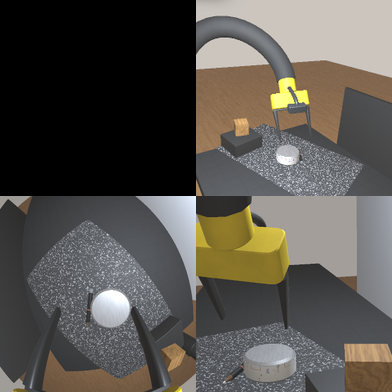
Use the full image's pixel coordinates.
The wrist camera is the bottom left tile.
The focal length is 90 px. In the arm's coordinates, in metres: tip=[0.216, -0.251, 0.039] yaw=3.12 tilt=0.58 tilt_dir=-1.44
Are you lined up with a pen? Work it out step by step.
Pen: at (88, 309)
Going straight down, the gripper lands at: (98, 305)
Offset right in the picture ~ -0.025 m
Offset up in the picture ~ -0.015 m
Picture right, in the arm's axes = (cos(yaw), sin(yaw)) = (cos(3.12), sin(3.12)) = (-1.000, 0.022)
Picture up, in the arm's axes = (-sin(yaw), cos(yaw)) = (-0.022, -1.000)
Move = offset right * picture right + offset up * picture up = -0.025 * (-1.000, 0.022) + (-0.015) * (-0.022, -1.000) = (0.025, 0.014) m
Goal = tip + move = (0.216, -0.251) + (0.025, 0.014) = (0.241, -0.237) m
Length of the move = sqrt(0.025**2 + 0.014**2) = 0.029 m
Lined up (within 0.02 m)? 0.029 >= 0.02, so no
